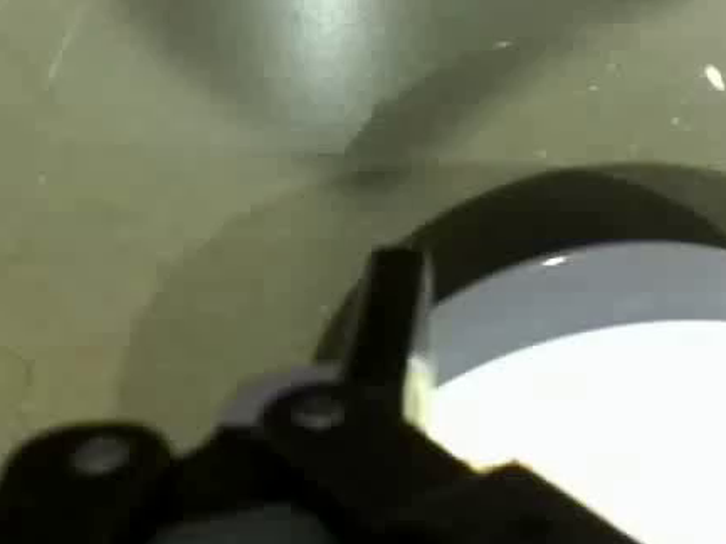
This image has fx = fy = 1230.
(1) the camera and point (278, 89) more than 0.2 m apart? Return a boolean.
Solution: true
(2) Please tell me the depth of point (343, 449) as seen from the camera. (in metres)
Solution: 0.113 m
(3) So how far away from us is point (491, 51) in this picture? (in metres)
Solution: 0.284 m
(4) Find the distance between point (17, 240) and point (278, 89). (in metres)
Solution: 0.076 m
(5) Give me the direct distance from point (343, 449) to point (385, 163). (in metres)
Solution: 0.193 m
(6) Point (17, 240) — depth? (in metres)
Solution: 0.314 m
